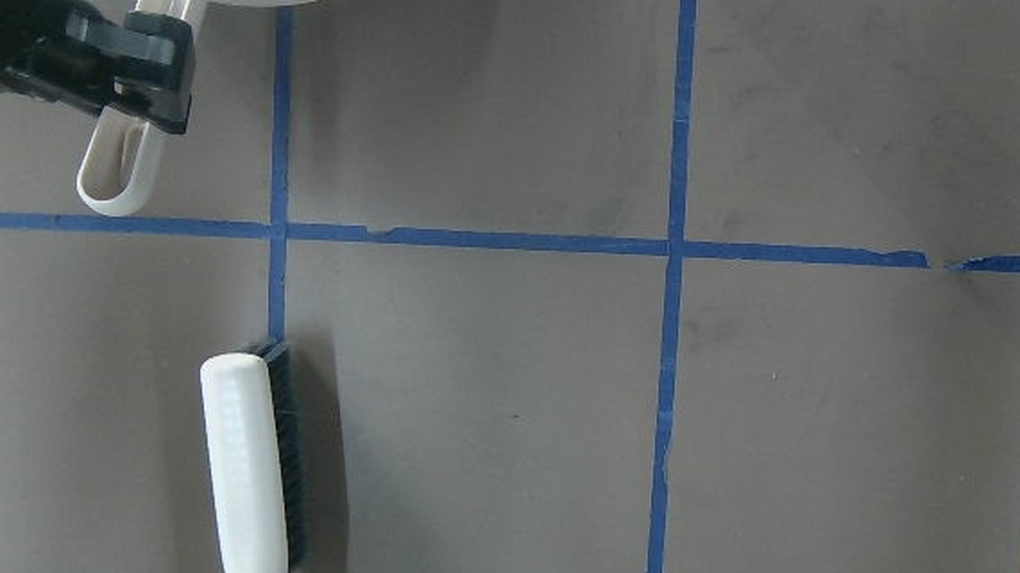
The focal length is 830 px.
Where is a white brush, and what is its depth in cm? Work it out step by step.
Pixel: (237, 384)
Edges: (219, 533), (285, 526)
Apparent span = √((285 − 219)² + (533 − 526)²) = 66 px
Real span ≈ 3.6 cm
Depth = focal length × real span ÷ apparent span = 830 × 3.6 ÷ 66 = 45.3 cm
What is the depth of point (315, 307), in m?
0.51
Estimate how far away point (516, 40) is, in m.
0.50
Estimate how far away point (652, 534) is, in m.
0.52
